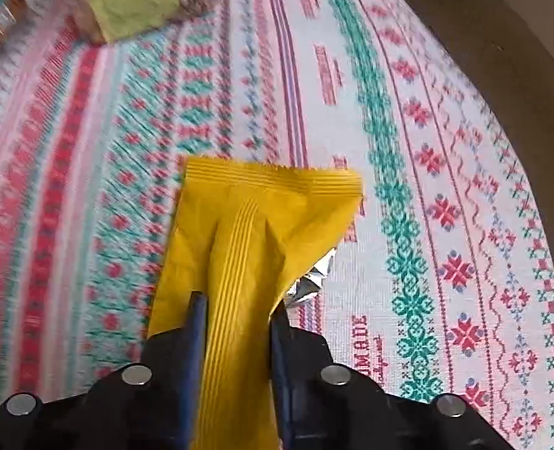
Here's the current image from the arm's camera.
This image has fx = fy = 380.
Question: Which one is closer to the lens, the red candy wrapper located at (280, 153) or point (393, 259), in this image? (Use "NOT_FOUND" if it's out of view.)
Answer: NOT_FOUND

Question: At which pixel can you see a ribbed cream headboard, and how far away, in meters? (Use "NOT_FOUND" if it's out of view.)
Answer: NOT_FOUND

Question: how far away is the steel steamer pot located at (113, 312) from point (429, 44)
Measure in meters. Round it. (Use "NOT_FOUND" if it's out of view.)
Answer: NOT_FOUND

